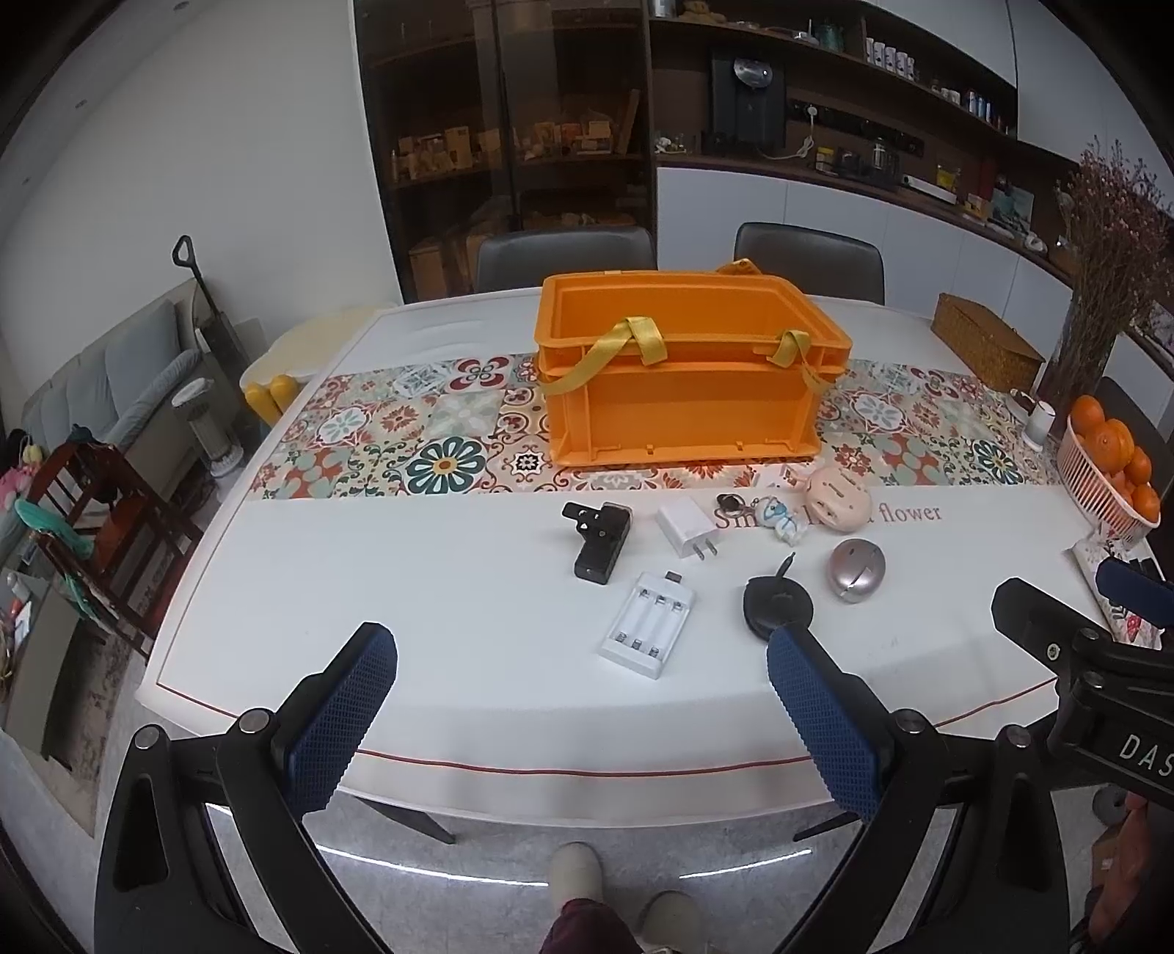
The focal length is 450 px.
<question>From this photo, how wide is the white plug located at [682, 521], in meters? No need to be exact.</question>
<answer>0.04 m</answer>
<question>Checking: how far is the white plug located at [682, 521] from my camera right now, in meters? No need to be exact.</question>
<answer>0.37 m</answer>
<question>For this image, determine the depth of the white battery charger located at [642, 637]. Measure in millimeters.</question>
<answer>319 mm</answer>
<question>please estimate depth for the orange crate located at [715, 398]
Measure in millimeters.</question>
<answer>407 mm</answer>
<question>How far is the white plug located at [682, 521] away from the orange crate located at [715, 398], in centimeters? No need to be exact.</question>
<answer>13 cm</answer>
